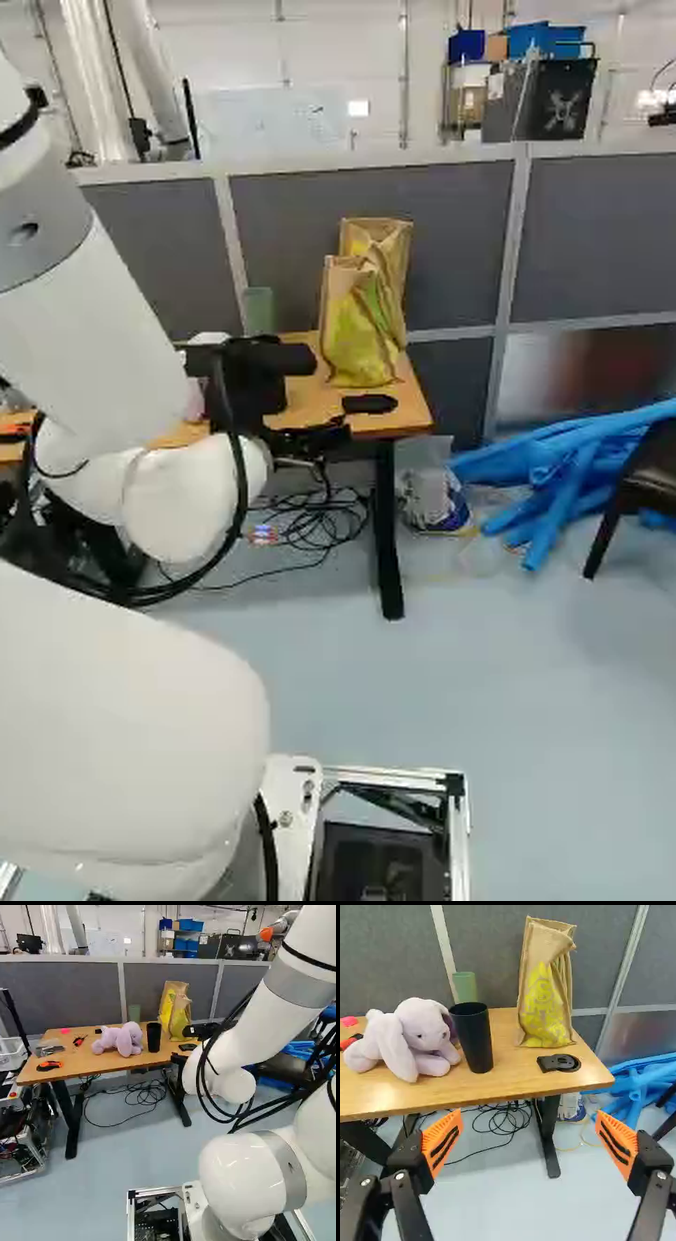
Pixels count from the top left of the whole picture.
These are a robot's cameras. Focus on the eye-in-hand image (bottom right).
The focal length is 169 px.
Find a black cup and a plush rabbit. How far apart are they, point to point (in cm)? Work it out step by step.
Black cup: pixel (472, 1038), depth ≈ 38.5 cm
Plush rabbit: pixel (407, 1042), depth ≈ 38.5 cm
Offset in the image plane ≈ 15.0 cm
Depth offset = 38.5 − 38.5 = 0.0 cm
Total distance = √(offset in the image plane² + depth offset²) = √(15.0² + 0.0²) = 15.0 cm
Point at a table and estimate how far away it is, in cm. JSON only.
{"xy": [498, 1074], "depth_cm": 46.9}
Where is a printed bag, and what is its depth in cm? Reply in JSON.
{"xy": [545, 990], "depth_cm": 42.6}
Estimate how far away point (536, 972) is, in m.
0.407
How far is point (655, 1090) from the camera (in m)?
1.207
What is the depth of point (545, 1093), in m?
0.427
